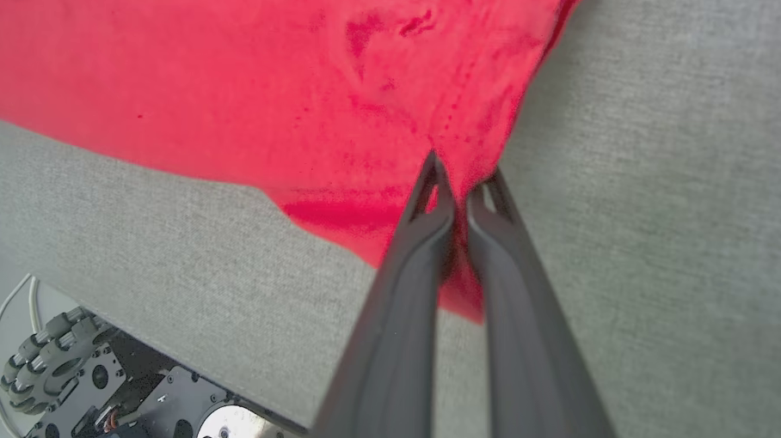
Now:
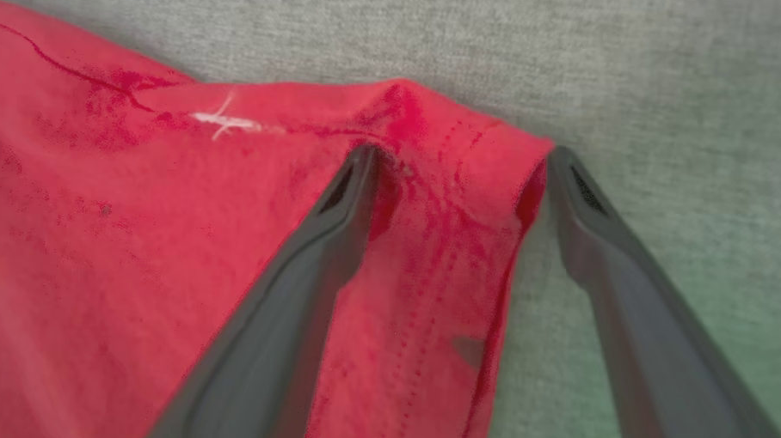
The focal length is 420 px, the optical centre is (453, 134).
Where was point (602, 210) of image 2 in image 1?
on the gripper
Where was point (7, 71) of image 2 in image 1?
out of view
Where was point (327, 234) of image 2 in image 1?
on the gripper
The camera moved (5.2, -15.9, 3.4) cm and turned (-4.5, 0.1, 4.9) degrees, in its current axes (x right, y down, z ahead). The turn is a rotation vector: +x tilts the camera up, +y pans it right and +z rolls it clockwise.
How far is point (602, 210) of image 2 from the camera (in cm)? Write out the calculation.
In image 1: it moves with the camera, so can't triangulate
Depth by eye ~ 8.2 cm
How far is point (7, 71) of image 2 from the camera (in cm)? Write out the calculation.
In image 1: out of view, so can't triangulate
Depth by eye ~ 13.1 cm
